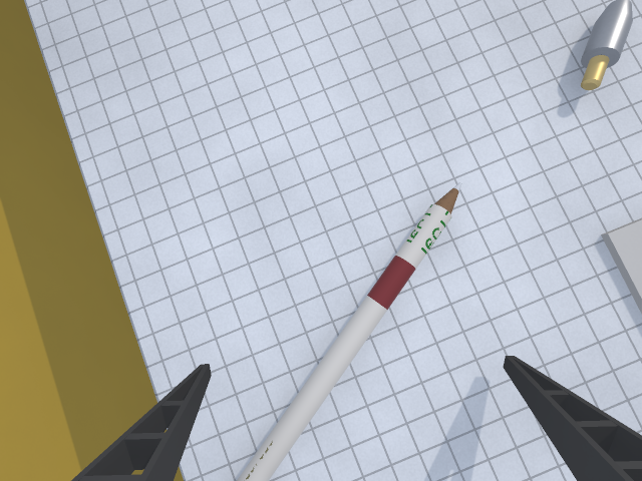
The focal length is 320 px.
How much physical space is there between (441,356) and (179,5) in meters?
0.16

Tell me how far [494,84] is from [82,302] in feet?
0.85

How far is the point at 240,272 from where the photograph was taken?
4.42 inches

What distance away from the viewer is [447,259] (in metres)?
0.11

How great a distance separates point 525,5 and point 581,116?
0.155 ft

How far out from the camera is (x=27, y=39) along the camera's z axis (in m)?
0.27

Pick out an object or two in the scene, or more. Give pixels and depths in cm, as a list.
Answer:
- pen (350, 341): 10.1 cm
- plug (606, 42): 10.7 cm

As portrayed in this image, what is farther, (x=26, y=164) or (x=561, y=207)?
(x=26, y=164)

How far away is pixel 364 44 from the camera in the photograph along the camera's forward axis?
0.394 feet

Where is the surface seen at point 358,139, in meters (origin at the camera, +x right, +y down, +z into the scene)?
(0.014, -0.037, 0.116)

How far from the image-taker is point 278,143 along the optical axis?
0.384 feet

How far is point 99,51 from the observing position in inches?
4.86

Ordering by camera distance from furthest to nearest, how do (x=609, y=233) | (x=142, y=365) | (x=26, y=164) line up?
(x=142, y=365) > (x=26, y=164) > (x=609, y=233)

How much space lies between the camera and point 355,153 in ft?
0.38

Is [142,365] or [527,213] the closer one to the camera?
[527,213]

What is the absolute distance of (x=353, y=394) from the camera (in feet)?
0.35

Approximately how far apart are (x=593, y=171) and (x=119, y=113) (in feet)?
0.57

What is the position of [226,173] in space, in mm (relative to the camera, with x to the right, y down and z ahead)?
(-35, -24, 116)
